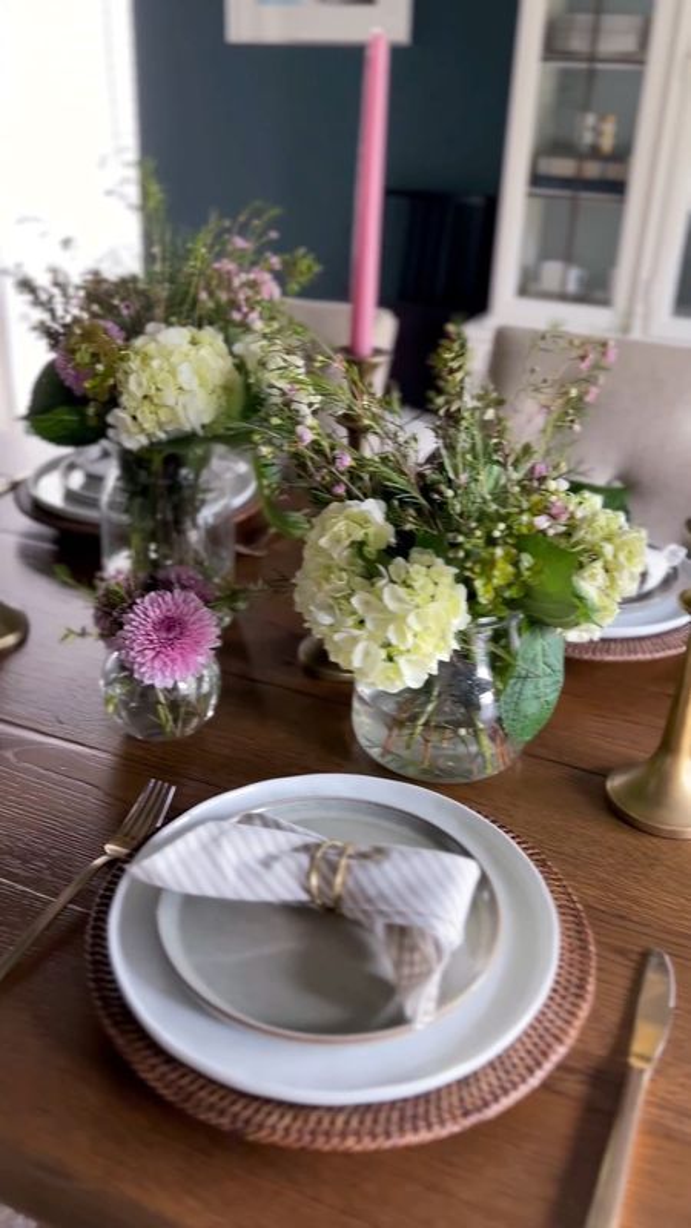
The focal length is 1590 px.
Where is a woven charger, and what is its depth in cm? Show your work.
Position in the image: (386, 1115)
Edge pixels: (137, 1073), (575, 1036)
Span in the image = sqrt((575 - 137)**2 + (1073 - 1036)**2) = 440 px
Actual span ~ 26.1 cm
Distance from the camera = focal length * actual span / span in the image = 1590 * 26.1 / 440 = 94.3 cm
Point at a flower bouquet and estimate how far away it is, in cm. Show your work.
Position in the image: (452, 554)
Edge pixels: (449, 330), (476, 775)
Span in the image = sqrt((476 - 449)**2 + (775 - 330)**2) = 446 px
Actual span ~ 32.3 cm
Distance from the camera = focal length * actual span / span in the image = 1590 * 32.3 / 446 = 115.2 cm
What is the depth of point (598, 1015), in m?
1.03
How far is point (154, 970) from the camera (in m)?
1.00
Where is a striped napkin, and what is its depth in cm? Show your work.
Position in the image: (341, 880)
Edge pixels: (169, 840), (464, 929)
Span in the image = sqrt((464 - 169)**2 + (929 - 840)**2) = 308 px
Actual span ~ 19.9 cm
Distance from the camera = focal length * actual span / span in the image = 1590 * 19.9 / 308 = 102.7 cm
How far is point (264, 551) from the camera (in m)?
1.66
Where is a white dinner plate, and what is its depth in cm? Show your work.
Position in the image: (360, 1059)
Edge pixels: (123, 995), (556, 946)
Span in the image = sqrt((556 - 123)**2 + (995 - 946)**2) = 436 px
Actual span ~ 26.9 cm
Distance from the camera = focal length * actual span / span in the image = 1590 * 26.9 / 436 = 98.1 cm
